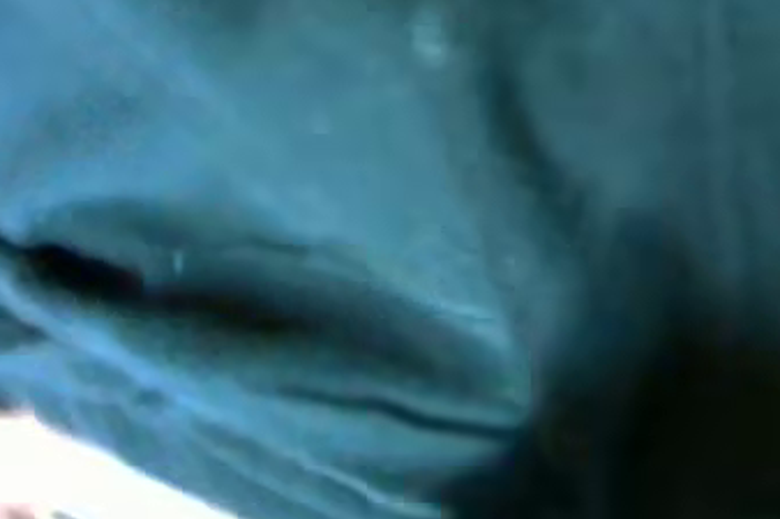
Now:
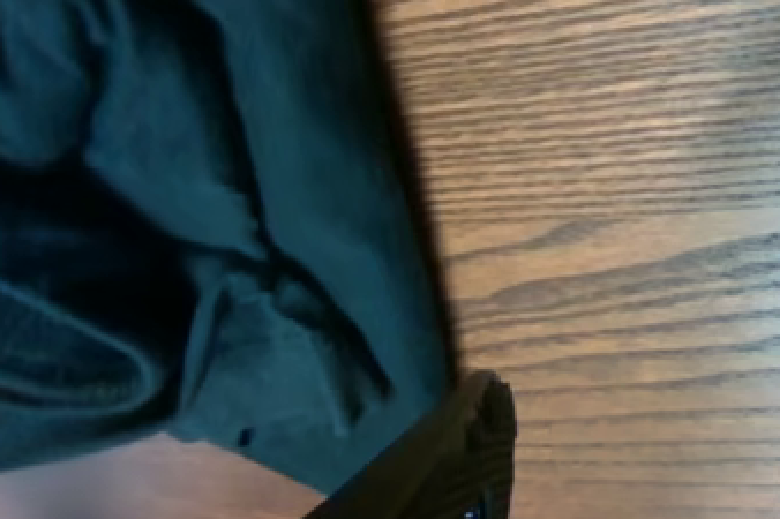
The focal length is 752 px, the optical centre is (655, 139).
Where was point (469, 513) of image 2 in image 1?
on the gripper
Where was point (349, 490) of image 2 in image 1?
on the gripper
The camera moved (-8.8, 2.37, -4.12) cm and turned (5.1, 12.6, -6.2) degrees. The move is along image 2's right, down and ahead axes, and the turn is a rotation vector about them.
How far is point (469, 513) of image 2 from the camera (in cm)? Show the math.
Match in image 1: it moves with the camera, so can't triangulate
Depth by eye ≈ 7.9 cm
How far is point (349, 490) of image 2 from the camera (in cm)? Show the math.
Match in image 1: it moves with the camera, so can't triangulate
Depth by eye ≈ 6.3 cm
